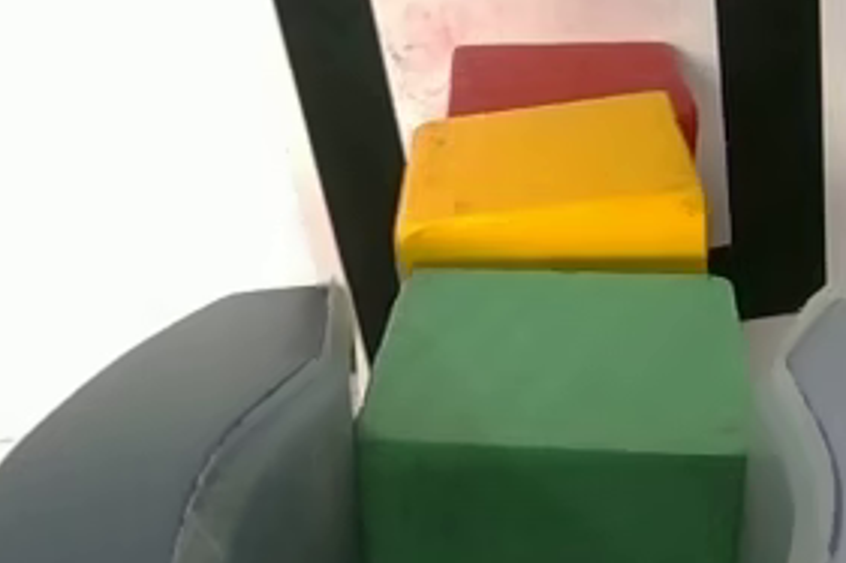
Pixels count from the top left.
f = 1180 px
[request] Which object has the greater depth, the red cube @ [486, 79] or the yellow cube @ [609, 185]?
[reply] red cube
